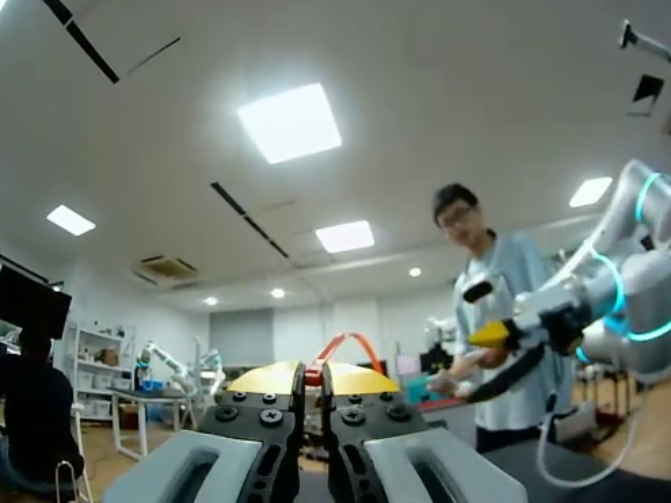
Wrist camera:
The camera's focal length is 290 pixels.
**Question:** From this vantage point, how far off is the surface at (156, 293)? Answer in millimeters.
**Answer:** Approximately 4532 millimeters

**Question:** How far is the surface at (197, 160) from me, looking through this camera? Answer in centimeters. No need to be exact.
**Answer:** Approximately 203 centimeters

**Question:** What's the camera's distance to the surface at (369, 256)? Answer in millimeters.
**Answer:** Approximately 4018 millimeters

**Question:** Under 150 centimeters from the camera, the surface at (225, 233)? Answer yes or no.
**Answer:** No

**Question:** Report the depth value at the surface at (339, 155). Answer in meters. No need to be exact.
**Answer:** Approximately 2.21 meters

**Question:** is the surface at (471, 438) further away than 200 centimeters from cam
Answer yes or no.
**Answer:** No

